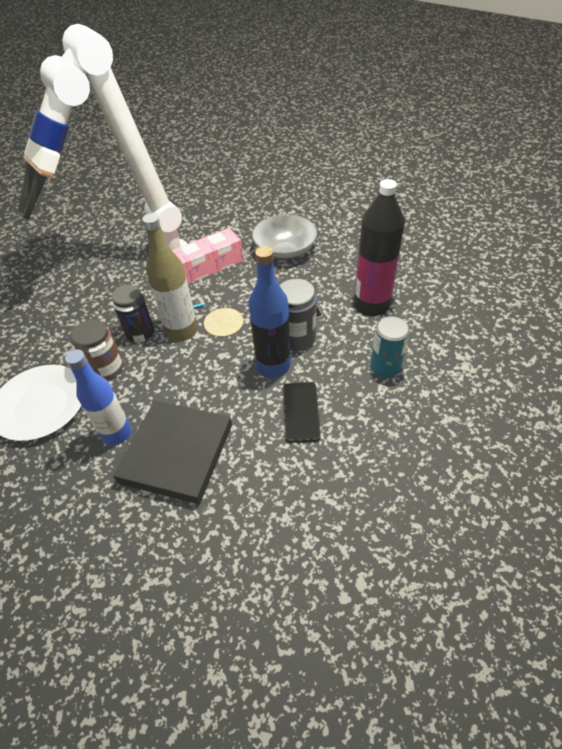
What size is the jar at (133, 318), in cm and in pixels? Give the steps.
True size: about 13.2 cm
Edge pixels: (122, 285), (142, 341)
Size in pixels = sqrt((142 - 122)^2 + (341 - 285)^2) = 59 px
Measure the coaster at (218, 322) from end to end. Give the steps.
True size: about 9.0 cm
Edge pixels: (204, 322), (242, 322)
Size in pixels = 242 - 204 = 38 px
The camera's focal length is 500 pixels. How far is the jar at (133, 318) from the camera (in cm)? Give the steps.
Depth = focal length * true size / size in pixels = 500 * 13.2 / 59 = 111.9 cm
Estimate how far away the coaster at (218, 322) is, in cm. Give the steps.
Depth = focal length * true size / size in pixels = 500 * 9.0 / 38 = 118.4 cm
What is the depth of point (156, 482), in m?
0.885
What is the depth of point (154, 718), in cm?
68.9
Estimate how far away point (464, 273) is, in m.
1.255
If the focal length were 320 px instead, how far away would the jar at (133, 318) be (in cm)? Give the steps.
Depth = focal length * true size / size in pixels = 320 * 13.2 / 59 = 71.6 cm
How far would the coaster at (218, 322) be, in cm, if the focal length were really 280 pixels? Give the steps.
Depth = focal length * true size / size in pixels = 280 * 9.0 / 38 = 66.3 cm
